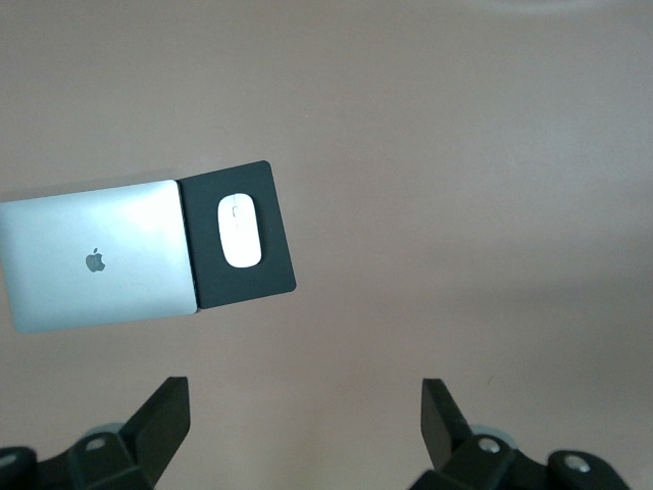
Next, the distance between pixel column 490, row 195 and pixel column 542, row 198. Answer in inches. 3.2
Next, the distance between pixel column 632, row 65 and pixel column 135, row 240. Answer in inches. 31.5
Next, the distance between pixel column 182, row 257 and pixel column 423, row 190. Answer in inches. 15.4
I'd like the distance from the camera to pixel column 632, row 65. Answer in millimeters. 587
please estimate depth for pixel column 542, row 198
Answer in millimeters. 606
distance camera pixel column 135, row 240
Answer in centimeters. 61.6
